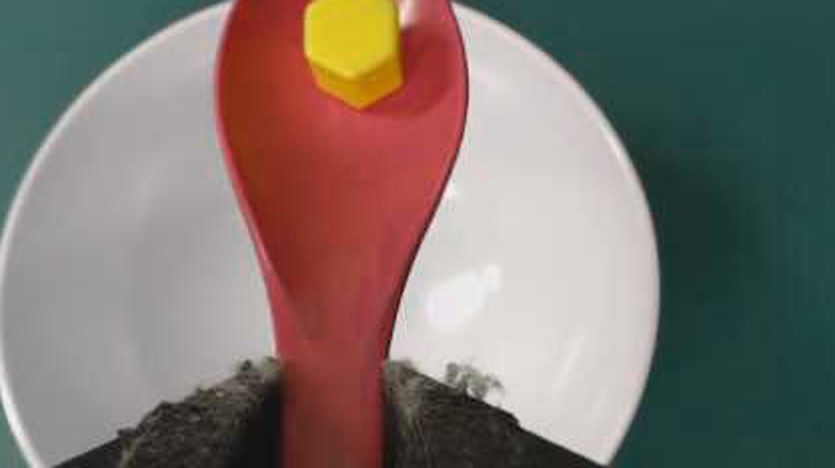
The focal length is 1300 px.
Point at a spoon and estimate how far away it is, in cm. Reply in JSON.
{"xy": [343, 159], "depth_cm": 17.6}
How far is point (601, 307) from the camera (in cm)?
30.7
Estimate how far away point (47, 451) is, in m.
0.298
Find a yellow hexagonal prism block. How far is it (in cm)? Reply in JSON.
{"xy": [355, 45], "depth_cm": 17.5}
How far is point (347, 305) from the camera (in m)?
0.160
